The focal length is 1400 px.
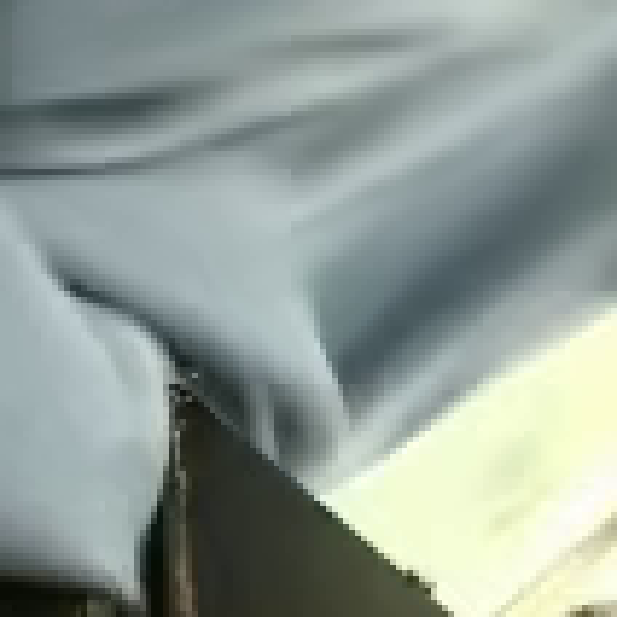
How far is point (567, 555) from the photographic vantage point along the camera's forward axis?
723 mm

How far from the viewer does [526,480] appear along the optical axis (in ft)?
2.015

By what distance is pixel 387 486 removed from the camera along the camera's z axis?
1.570ft

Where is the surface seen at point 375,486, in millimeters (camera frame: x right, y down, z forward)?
(22, 58, 469)

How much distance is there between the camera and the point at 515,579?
2.158ft

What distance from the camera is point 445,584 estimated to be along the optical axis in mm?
570

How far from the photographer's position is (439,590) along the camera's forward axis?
0.568 metres

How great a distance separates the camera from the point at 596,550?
2.473 feet

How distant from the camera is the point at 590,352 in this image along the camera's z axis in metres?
0.627

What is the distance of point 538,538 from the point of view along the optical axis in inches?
26.18

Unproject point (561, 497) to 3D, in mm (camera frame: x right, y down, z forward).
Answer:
(117, 87, 674)

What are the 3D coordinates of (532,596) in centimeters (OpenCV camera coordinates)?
(10.5, 13.6, 68.9)
